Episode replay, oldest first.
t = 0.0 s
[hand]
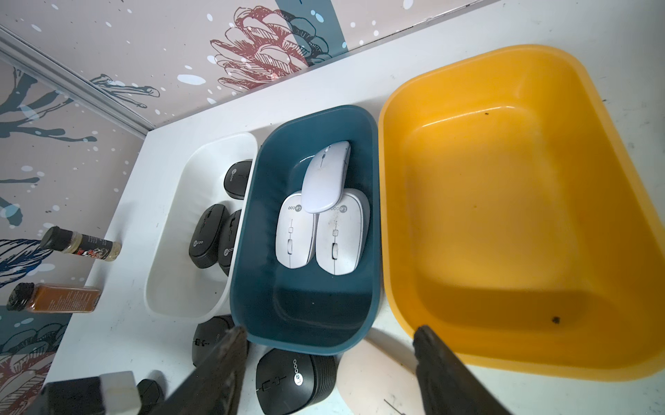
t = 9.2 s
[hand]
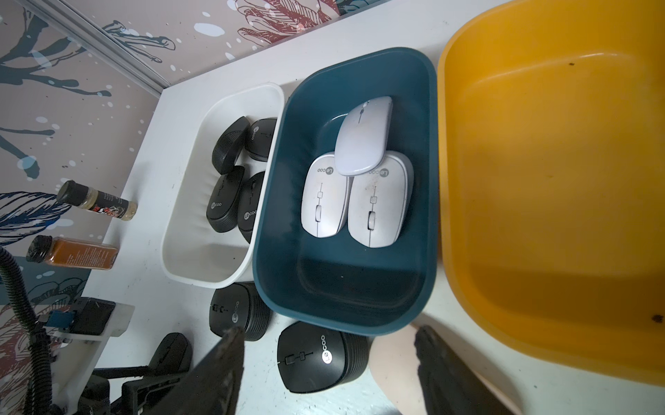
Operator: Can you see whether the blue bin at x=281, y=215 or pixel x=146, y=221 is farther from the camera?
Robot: pixel x=146, y=221
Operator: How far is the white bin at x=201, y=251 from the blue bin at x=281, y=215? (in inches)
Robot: 6.6
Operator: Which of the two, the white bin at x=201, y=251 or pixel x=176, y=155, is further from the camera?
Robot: pixel x=176, y=155
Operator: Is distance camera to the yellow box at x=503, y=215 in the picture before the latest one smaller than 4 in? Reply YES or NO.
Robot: NO
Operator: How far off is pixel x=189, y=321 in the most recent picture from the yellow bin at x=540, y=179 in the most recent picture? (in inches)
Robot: 17.3
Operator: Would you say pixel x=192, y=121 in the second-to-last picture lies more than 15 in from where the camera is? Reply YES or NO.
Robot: YES
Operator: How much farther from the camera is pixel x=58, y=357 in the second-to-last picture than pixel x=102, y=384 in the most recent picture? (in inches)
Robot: 8.6
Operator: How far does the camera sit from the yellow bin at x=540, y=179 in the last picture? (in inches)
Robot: 7.9
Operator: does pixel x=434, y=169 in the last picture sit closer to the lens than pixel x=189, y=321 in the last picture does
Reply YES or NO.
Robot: YES
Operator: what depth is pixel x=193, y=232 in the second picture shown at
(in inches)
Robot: 13.3
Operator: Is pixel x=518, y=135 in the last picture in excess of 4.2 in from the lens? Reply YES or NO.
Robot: YES
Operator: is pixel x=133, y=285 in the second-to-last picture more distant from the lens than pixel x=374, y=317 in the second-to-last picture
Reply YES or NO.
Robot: YES
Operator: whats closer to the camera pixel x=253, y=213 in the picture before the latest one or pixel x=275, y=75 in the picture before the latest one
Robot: pixel x=253, y=213 in the picture before the latest one
